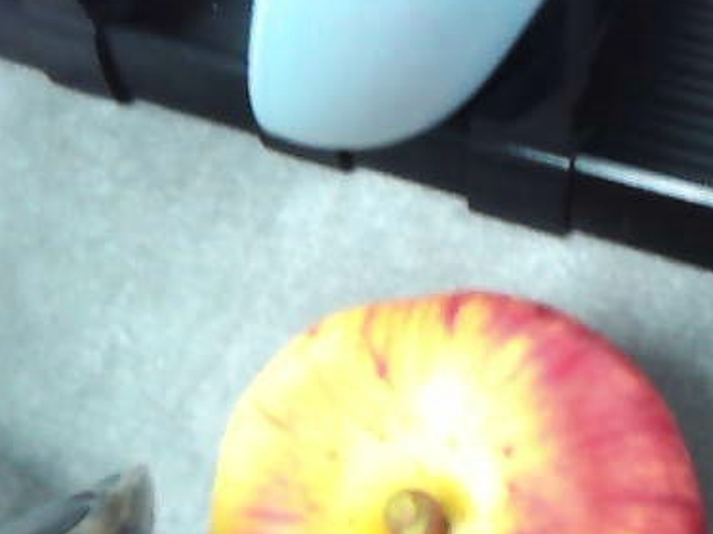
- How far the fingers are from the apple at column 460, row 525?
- 29 millimetres
